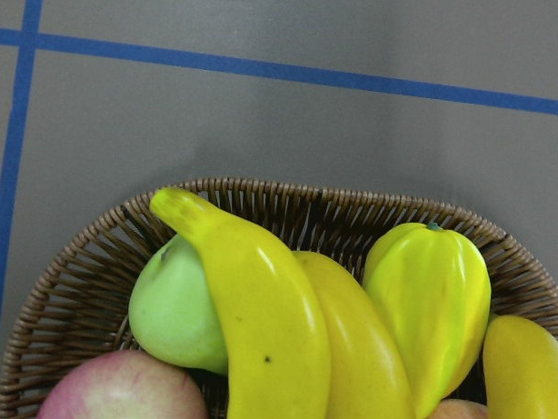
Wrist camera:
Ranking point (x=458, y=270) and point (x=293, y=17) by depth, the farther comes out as point (x=293, y=17).
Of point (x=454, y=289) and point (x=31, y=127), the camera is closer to point (x=454, y=289).
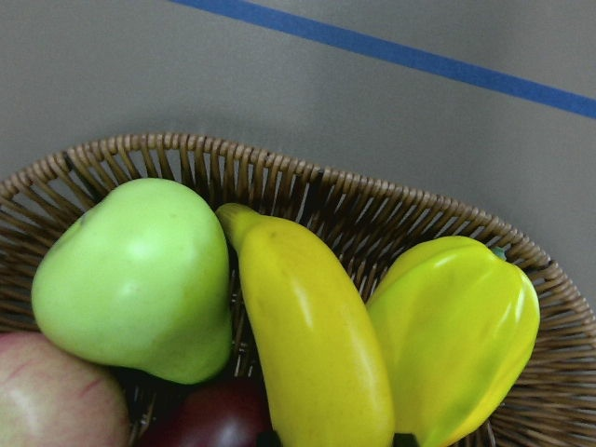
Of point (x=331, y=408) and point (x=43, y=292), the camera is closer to point (x=331, y=408).
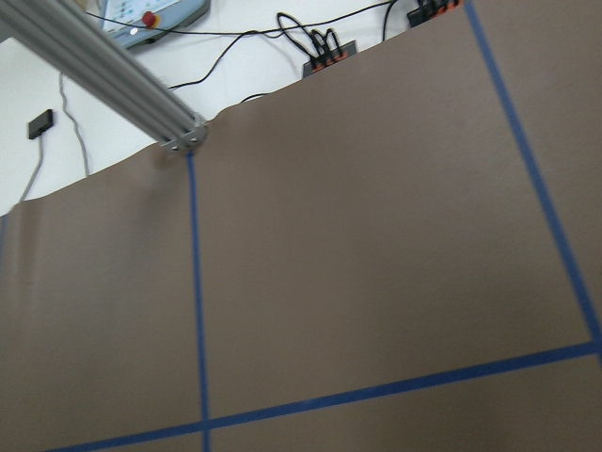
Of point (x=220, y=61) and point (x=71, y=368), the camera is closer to point (x=71, y=368).
